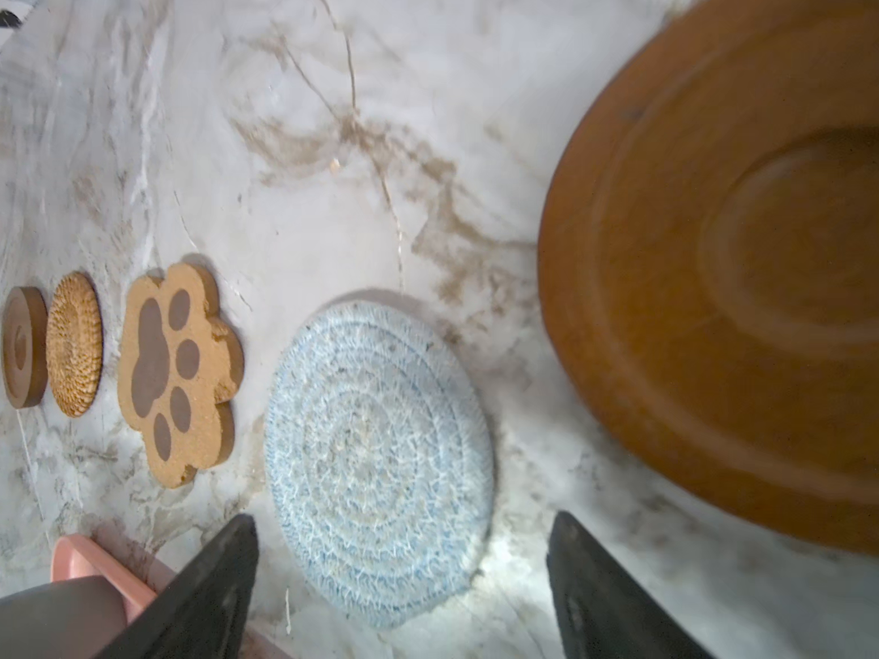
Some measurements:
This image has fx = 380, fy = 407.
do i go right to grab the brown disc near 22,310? no
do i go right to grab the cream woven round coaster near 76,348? no
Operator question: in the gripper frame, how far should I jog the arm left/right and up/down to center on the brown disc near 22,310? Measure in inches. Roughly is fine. left: 14in / down: 3in
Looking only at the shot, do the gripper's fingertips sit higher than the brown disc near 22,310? no
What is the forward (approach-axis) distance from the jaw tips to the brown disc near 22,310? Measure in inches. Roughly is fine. 10in
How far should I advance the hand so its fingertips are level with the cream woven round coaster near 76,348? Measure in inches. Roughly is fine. 8in
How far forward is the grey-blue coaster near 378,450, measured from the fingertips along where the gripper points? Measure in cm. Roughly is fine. 4cm
